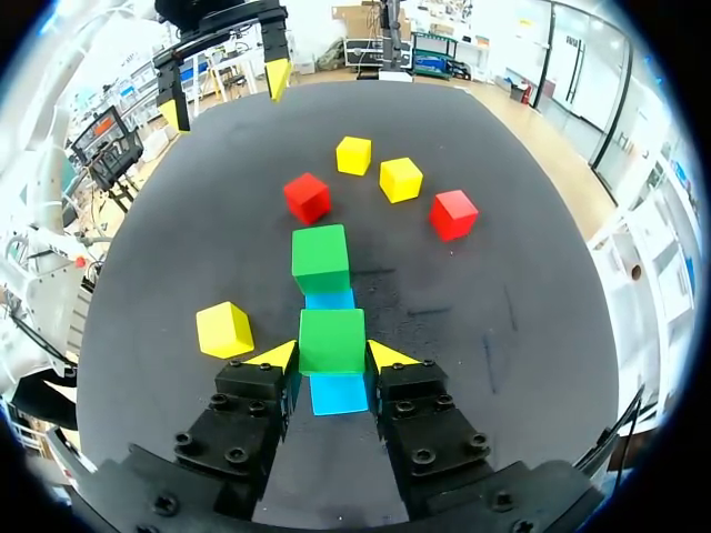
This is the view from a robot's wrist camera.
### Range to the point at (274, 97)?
151 mm.

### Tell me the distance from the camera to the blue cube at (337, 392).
115 mm.

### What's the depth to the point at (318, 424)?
128 mm.

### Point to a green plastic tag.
Can't see any green plastic tag.

